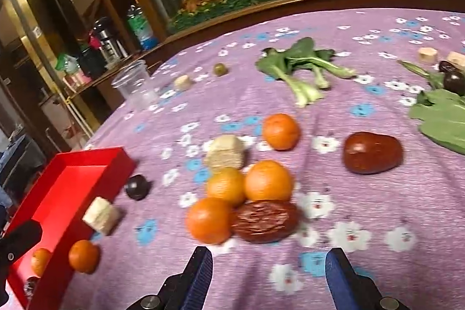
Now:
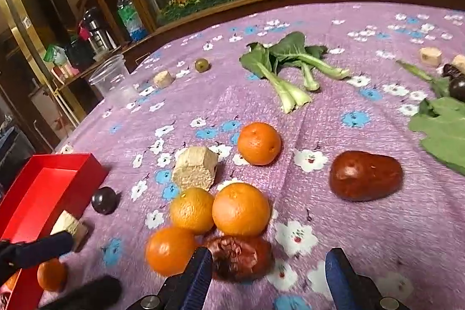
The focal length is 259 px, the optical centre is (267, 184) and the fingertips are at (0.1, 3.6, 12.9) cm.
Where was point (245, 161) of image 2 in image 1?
[268, 147]
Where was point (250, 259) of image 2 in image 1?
[280, 217]
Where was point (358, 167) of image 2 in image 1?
[366, 144]
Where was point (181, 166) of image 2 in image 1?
[214, 151]
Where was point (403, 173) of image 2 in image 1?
[403, 151]
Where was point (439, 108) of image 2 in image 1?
[434, 98]
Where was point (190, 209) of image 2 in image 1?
[225, 183]
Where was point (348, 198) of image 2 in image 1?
[358, 171]
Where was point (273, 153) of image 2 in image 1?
[293, 139]
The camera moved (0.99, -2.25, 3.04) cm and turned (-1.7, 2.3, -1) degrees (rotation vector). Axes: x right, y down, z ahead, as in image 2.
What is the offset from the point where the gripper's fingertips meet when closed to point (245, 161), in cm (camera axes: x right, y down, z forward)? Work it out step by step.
In image 1: (268, 147)
Lens distortion: small
With the camera's turn undone = (268, 147) rotated by (1.7, -2.3, 1) degrees = (258, 139)
Parallax in y = 139 - 161 = -22 px
Pixels from centre = 139 - 184 = -45 px
Depth = (focal length * move down - pixels from centre * move ahead) / parallax = (259 * (-2.25) - (-45) * 3.04) / (-22) = (-582.75 - (-136.8)) / (-22) = -445.95 / (-22) = 20.3 cm
Right of the camera = (x - centre x) * depth / focal length = (245 - 267) * 20.3 / 259 = -1.7 cm
Down from the camera = (y - centre y) * depth / focal length = (161 - 184) * 20.3 / 259 = -1.8 cm
Offset = (right, down, depth) - fingertips = (-1.7, -1.8, 20.3) - (0.1, 3.6, 12.9) = (-1.8, -5.4, 7.4) cm
Is that point where the fingertips would close? no
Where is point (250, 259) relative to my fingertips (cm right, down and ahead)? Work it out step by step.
In image 1: (280, 217)
Lens distortion: small
With the camera's turn undone = (280, 217) rotated by (1.7, -2.3, 1) degrees = (269, 209)
Parallax in y = 209 - 259 = -50 px
Pixels from centre = 209 - 184 = 25 px
Depth = (focal length * move down - pixels from centre * move ahead) / parallax = (259 * (-2.25) - 25 * 3.04) / (-50) = (-582.75 - 76) / (-50) = -658.75 / (-50) = 13.2 cm
Right of the camera = (x - centre x) * depth / focal length = (250 - 267) * 13.2 / 259 = -0.9 cm
Down from the camera = (y - centre y) * depth / focal length = (259 - 184) * 13.2 / 259 = 3.8 cm
Offset = (right, down, depth) - fingertips = (-0.9, 3.8, 13.2) - (0.1, 3.6, 12.9) = (-1.0, 0.2, 0.3) cm
Is that point where the fingertips would close? yes
